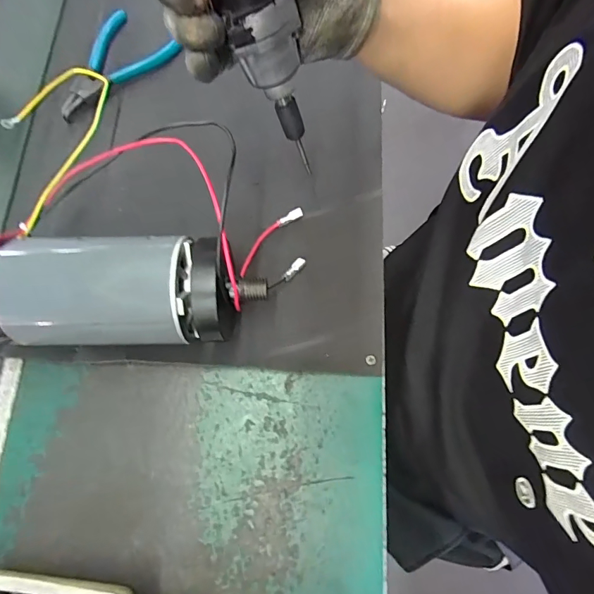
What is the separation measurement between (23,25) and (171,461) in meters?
0.51

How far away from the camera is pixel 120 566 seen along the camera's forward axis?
29.4 cm

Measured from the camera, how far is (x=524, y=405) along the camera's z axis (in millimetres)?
243

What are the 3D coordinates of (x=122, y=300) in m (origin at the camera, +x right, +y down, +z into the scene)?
(-0.125, 0.003, 0.299)

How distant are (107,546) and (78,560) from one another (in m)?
0.02

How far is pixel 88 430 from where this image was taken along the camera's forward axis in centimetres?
32.6

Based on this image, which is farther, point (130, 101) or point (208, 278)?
point (130, 101)

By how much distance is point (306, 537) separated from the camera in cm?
29.9

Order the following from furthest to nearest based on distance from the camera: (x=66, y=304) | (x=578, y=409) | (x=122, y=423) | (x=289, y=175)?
(x=289, y=175)
(x=122, y=423)
(x=66, y=304)
(x=578, y=409)

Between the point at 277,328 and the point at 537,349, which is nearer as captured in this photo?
the point at 537,349

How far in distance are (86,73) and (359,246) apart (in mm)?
318

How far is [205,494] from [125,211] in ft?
0.85

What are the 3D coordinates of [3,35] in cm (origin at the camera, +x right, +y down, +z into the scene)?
(-33.3, -29.5, 48.4)

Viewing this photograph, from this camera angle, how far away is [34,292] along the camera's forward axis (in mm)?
294

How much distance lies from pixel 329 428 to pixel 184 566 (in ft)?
0.48

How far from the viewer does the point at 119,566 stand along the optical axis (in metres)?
0.29

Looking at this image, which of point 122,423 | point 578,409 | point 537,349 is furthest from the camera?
point 122,423

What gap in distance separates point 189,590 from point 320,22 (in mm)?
390

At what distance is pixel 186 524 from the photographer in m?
0.30

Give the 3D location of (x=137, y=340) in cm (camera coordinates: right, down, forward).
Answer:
(-11.9, 3.3, 30.8)

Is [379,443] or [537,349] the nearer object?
[537,349]

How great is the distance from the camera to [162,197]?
400 millimetres

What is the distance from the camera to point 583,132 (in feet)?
0.67
